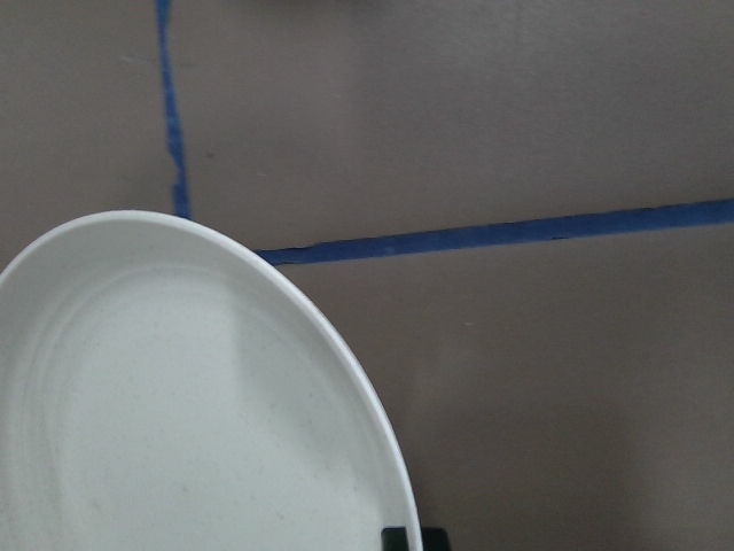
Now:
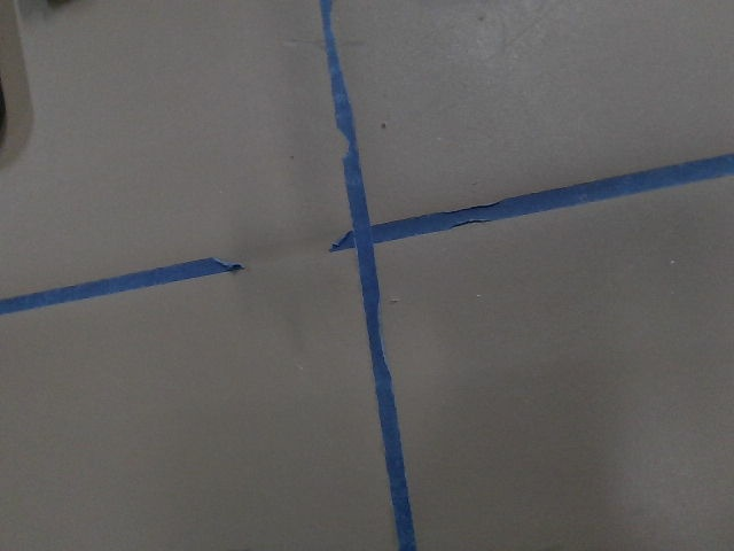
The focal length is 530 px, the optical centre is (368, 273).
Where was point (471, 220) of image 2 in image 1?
[286, 261]
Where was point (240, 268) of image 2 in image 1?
hidden
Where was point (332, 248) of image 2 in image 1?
hidden
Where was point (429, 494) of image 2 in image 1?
hidden
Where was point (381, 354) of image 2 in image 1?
hidden
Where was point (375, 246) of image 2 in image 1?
hidden
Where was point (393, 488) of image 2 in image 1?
hidden
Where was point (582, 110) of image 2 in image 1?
[397, 160]
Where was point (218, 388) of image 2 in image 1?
hidden
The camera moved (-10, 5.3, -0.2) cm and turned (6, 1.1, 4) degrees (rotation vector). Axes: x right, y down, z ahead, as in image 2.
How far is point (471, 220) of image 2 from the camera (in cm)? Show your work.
Match in image 1: (286, 261)
Lens distortion: small
With the camera's turn undone = (286, 261) rotated by (-6, -1.1, -4) degrees = (277, 323)
Parallax in x = 277 - 471 = -194 px
Pixels from centre = 277 - 368 = -91 px
Depth = (focal length * move right - pixels from centre * move ahead) / parallax = (530 * (-10) - (-91) * (-0.2)) / (-194) = (-5300 - 18.2) / (-194) = -5318.2 / (-194) = 27.4 cm
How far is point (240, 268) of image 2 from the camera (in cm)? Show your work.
Match in image 1: hidden, so can't triangulate
Depth by eye ~ 30.2 cm
